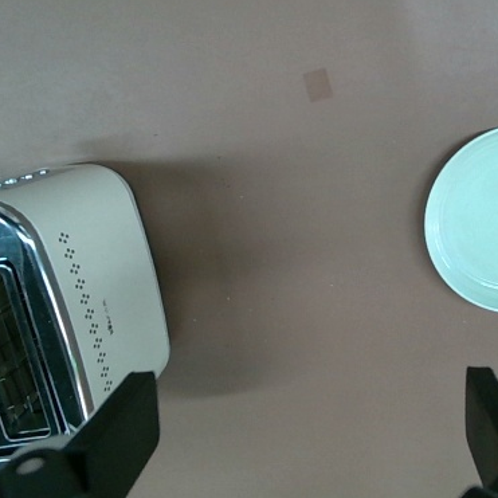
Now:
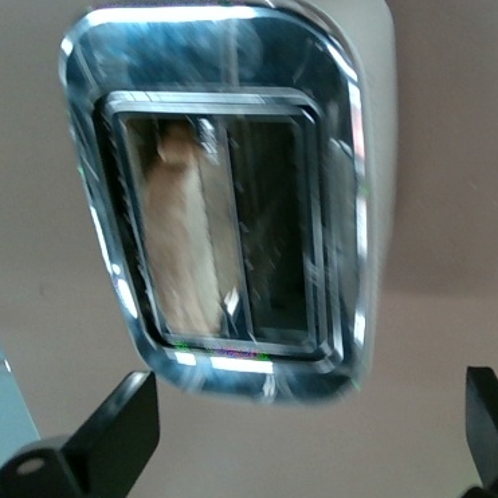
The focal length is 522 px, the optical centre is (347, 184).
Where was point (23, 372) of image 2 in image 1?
out of view
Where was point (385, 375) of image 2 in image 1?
[207, 480]
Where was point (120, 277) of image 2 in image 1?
out of view
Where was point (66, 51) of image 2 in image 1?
out of view
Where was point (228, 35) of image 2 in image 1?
out of view
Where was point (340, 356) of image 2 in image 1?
hidden
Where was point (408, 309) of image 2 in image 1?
[209, 412]
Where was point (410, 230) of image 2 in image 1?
[191, 343]
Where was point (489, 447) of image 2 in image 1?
on the gripper
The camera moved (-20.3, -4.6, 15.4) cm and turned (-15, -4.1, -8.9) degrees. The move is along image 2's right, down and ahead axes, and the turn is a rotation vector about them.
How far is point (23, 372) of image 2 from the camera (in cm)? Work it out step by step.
In image 1: out of view, so can't triangulate
Estimated depth ≈ 64.0 cm
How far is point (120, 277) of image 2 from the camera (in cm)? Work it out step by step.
In image 1: out of view, so can't triangulate
Estimated depth ≈ 29.9 cm
